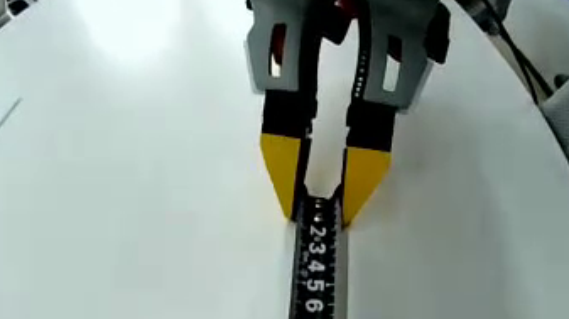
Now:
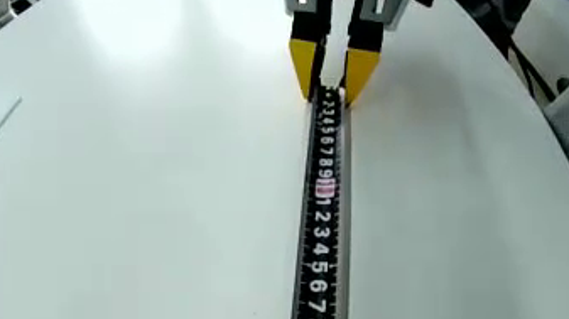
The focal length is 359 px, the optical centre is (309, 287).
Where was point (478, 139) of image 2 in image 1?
[476, 137]
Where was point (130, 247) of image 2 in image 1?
[128, 248]
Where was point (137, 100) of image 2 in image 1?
[135, 102]
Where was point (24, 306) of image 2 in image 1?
[23, 308]
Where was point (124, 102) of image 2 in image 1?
[121, 103]
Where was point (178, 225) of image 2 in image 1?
[175, 226]
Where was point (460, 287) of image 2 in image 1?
[458, 287]
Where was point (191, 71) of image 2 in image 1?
[188, 72]
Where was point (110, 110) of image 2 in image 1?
[108, 112]
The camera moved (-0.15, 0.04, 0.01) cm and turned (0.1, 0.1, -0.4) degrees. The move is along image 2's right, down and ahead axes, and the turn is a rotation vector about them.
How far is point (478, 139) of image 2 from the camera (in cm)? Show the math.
Match in image 1: (476, 137)
Lens distortion: too large to triangulate
Estimated depth: about 23.7 cm
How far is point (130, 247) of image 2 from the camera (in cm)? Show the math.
Match in image 1: (128, 248)
Lens distortion: too large to triangulate
Estimated depth: about 19.0 cm
